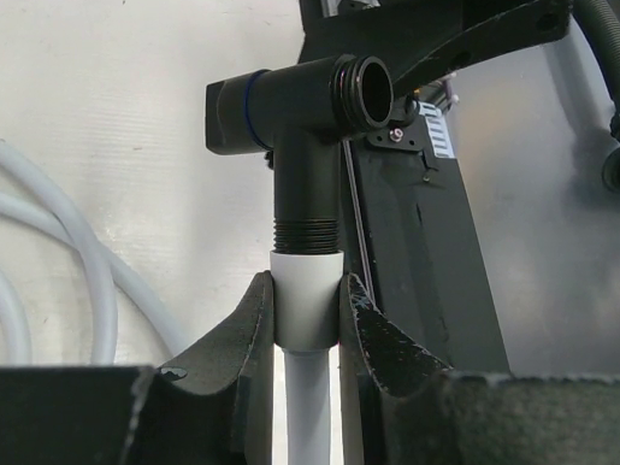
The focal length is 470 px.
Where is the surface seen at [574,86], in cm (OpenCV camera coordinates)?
(39.5, -21.8, 69.2)

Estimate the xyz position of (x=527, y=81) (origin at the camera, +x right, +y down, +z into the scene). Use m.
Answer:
(0.304, -0.211, 0.649)

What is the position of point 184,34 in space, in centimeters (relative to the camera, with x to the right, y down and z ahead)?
(-12.1, -19.1, 45.3)

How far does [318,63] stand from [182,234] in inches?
10.56

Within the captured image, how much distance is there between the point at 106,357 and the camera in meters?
0.32

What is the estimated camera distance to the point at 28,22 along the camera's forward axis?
1.292 feet

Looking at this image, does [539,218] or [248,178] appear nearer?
[248,178]

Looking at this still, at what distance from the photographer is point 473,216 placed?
0.51 m

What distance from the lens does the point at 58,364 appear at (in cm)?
31.1

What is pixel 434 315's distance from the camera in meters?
0.44

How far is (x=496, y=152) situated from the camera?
0.57 meters

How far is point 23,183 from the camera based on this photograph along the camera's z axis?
0.34m

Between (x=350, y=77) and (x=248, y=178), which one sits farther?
(x=248, y=178)

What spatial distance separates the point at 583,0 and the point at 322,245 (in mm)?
763

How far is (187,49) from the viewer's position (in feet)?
1.47

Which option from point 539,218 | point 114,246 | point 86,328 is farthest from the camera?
point 539,218

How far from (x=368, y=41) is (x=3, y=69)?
0.33 metres

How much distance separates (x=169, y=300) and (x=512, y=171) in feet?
1.40

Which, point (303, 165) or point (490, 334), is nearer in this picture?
point (303, 165)

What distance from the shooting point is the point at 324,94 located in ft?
0.43

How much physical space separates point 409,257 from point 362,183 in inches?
3.35

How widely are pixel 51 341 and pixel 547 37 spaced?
33.1 cm

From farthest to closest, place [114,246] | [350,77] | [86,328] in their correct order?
1. [114,246]
2. [86,328]
3. [350,77]
